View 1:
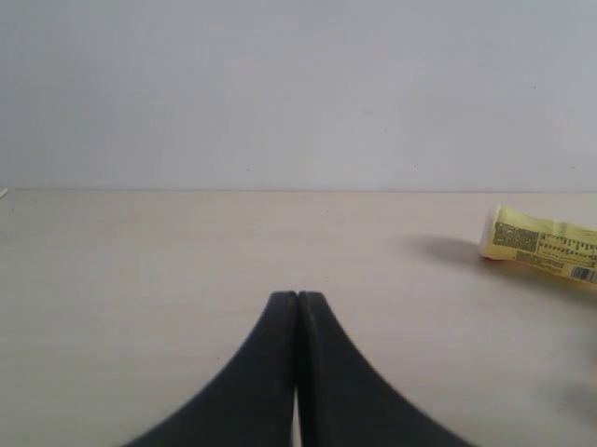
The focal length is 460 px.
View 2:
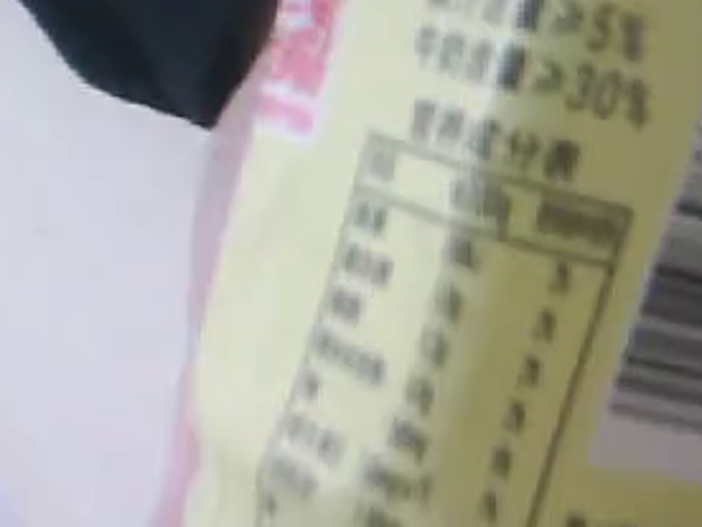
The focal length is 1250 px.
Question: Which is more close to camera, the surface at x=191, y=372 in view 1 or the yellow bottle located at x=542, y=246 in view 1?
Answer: surface at x=191, y=372 in view 1

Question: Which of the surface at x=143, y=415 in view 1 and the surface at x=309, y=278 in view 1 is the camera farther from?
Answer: surface at x=309, y=278 in view 1

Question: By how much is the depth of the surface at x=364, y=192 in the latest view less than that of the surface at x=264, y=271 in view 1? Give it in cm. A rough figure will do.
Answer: 43

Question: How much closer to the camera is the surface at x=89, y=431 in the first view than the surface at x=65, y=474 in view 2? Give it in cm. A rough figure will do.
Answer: 11

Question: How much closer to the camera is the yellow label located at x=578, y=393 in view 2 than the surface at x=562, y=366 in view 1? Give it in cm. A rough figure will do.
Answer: 31

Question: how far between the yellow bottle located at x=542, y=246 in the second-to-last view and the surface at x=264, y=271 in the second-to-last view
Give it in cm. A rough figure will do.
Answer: 31

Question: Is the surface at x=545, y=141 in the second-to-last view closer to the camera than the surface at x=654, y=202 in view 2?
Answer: no

